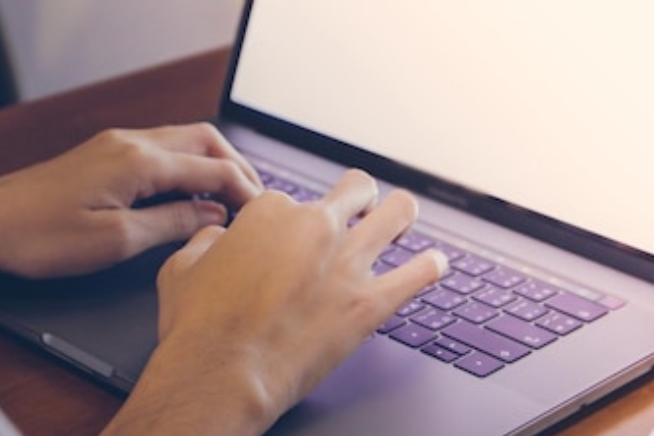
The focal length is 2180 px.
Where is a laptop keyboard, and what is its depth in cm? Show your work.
Pixel: (476, 303)
Endpoints: (260, 173), (566, 334)
Span in pixels = √((566 − 260)² + (334 − 173)²) = 346 px
Physical span ≈ 18.7 cm
Distance from the camera = focal length × physical span ÷ span in pixels = 2180 × 18.7 ÷ 346 = 117.8 cm
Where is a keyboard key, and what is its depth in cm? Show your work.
Pixel: (486, 340)
Endpoints: (446, 328), (525, 354)
Span in pixels = √((525 − 446)² + (354 − 328)²) = 83 px
Physical span ≈ 4.4 cm
Distance from the camera = focal length × physical span ÷ span in pixels = 2180 × 4.4 ÷ 83 = 115.6 cm
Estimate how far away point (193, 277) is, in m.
1.124
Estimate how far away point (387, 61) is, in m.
1.334
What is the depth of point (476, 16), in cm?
128.5
